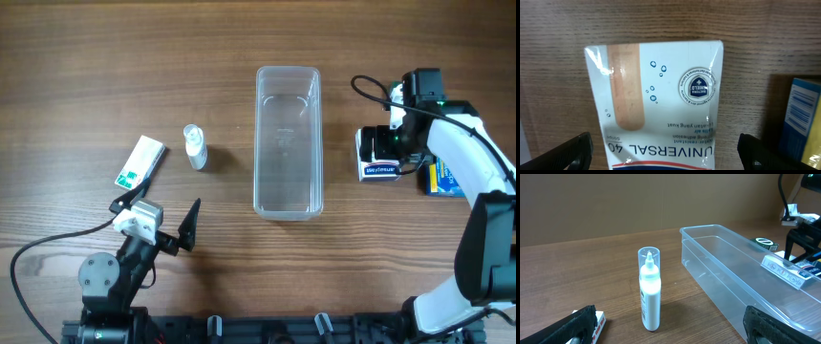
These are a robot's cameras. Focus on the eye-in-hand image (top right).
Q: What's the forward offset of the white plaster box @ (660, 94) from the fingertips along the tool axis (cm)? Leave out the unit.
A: 0.9
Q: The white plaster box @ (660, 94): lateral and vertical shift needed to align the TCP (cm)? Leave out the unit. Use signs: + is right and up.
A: (-0.5, +2.8)
